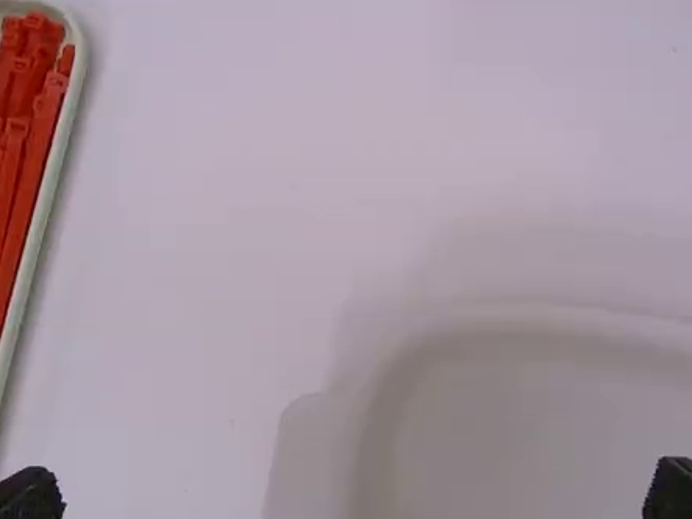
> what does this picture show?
a close view of a pale surface with a slim tray of red plastic strips on the left and part of a white rounded container at the lower right.
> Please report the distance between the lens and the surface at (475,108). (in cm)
28.3 cm.
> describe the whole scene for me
a pale, mostly bare surface fills the view, with a narrow whitish tray of red zip-tie-like strips at the upper left. a larger white container with rounded corners sits at the lower right and looks empty as far as it can be seen. dark gripper tips poke in at the two bottom corners.
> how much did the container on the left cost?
can't tell from a photo
